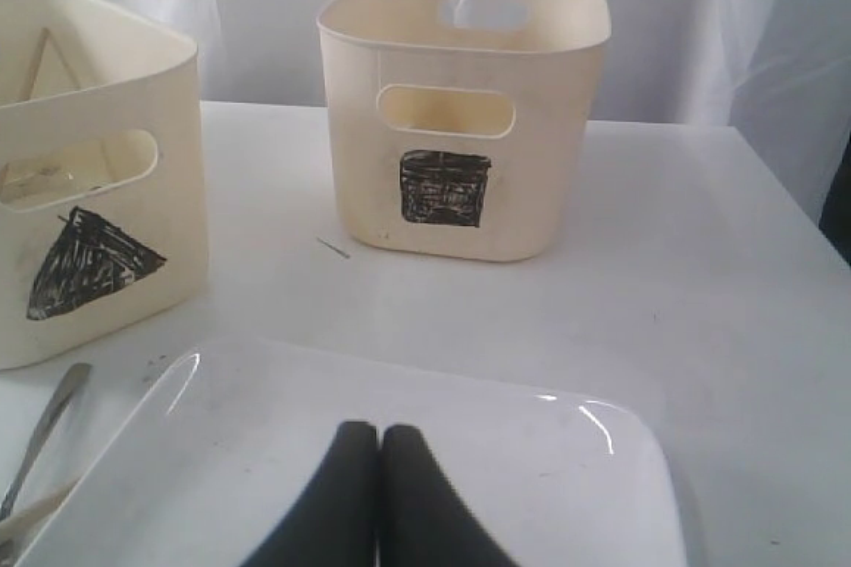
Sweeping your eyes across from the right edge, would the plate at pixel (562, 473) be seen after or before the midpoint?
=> before
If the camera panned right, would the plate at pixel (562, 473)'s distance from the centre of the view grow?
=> no
